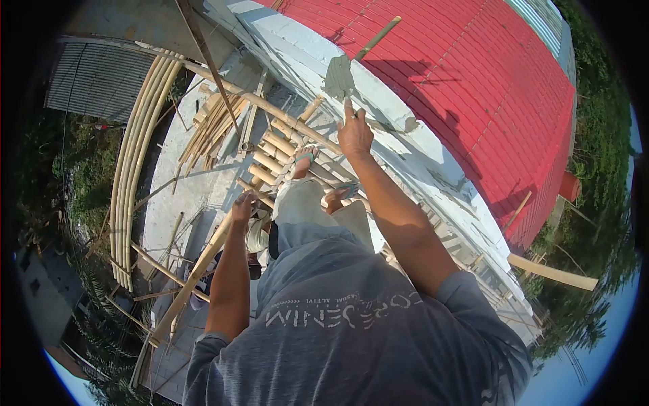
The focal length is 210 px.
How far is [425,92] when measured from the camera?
6.585 ft

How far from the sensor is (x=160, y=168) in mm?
2480

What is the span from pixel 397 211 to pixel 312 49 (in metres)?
0.500

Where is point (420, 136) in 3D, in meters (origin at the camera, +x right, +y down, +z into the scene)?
(0.301, -0.233, 0.622)

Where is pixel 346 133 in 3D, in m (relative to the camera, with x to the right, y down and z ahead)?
(0.040, -0.175, 0.479)

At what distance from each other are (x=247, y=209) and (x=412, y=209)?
45.7 cm

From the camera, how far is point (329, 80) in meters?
0.512

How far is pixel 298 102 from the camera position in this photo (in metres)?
2.401

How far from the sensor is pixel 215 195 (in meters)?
2.808

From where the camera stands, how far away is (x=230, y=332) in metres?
0.233

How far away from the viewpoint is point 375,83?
21.09 inches

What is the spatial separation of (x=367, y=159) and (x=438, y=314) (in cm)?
36.1

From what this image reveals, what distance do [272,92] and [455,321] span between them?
2.868 m

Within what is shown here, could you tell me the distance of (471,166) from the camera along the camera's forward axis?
7.349 ft

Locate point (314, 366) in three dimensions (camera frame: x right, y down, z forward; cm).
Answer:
(-1.5, 15.1, 15.3)

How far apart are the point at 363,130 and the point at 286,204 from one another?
368 millimetres

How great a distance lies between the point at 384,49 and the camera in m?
1.901
